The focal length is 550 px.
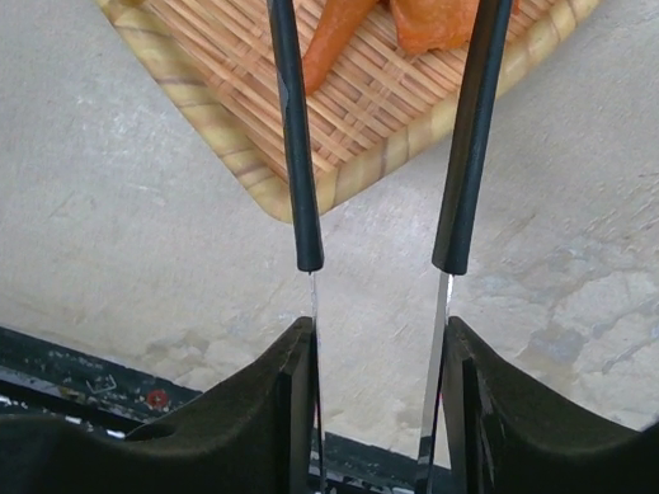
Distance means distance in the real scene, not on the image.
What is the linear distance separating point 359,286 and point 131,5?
0.427 ft

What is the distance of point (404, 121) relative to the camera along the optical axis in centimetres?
17.2

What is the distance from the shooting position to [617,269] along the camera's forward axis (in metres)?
0.217

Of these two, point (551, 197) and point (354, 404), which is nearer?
point (551, 197)

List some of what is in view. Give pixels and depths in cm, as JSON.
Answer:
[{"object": "tray", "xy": [221, 13], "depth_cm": 17.1}]

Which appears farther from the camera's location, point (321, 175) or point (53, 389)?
point (53, 389)

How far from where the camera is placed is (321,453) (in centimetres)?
27.3

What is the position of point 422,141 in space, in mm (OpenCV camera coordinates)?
(29, -33, 170)

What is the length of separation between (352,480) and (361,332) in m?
0.092

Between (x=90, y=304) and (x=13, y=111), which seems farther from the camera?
(x=90, y=304)

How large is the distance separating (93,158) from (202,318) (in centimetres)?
7.9

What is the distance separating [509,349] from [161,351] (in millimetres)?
157

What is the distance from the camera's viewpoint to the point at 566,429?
71mm

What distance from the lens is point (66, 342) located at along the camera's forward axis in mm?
260

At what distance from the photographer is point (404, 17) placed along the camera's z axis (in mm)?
158

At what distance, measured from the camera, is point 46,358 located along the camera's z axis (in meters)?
0.266

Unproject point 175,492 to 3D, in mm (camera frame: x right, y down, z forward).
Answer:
(-13, 22, 50)

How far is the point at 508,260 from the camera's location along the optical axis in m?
0.221
